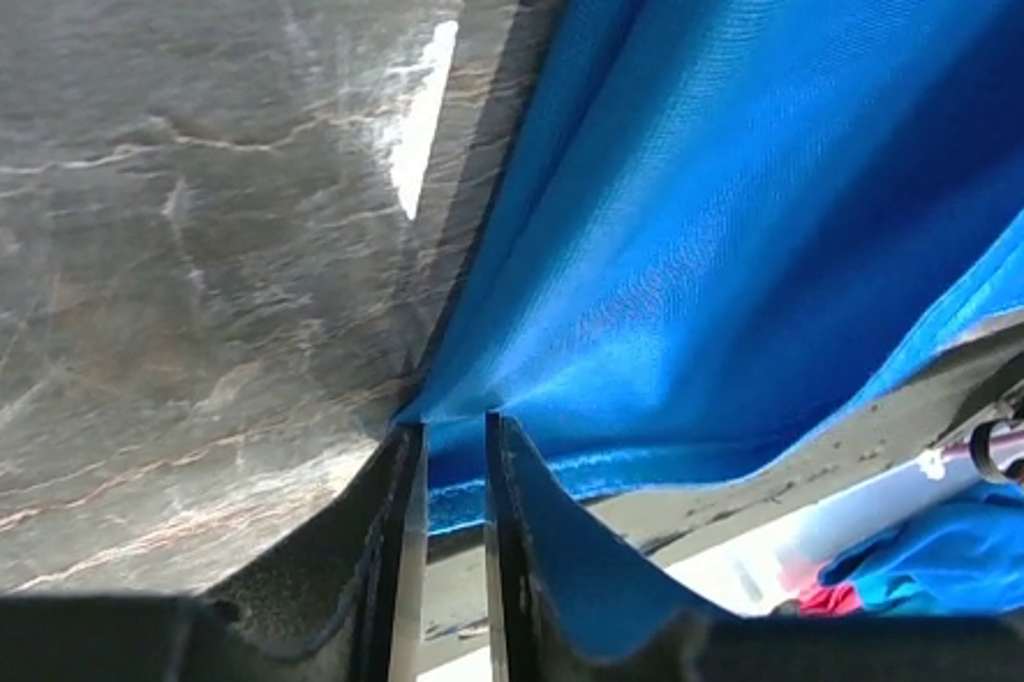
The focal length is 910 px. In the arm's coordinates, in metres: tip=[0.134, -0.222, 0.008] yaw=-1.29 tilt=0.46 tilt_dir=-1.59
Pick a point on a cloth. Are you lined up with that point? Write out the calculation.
Cloth: pixel (861, 100)
Where the gripper would land: (449, 434)
Offset right in the picture ~ 0.059 m
Offset up in the picture ~ 0.053 m
Picture right, in the arm's axes = (cos(yaw), sin(yaw)) = (cos(-1.29), sin(-1.29)) = (0.277, -0.961)
Picture up, in the arm's axes = (-sin(yaw), cos(yaw)) = (0.961, 0.277)
Move = offset right * picture right + offset up * picture up = 0.059 * (0.277, -0.961) + 0.053 * (0.961, 0.277) = (0.067, -0.042) m
Target = tip + move = (0.134, -0.222) + (0.067, -0.042) = (0.201, -0.264) m
Distance to move = sqrt(0.067**2 + (-0.042)**2) = 0.079 m
Lined up (within 0.02 m)? 0.079 >= 0.02, so no
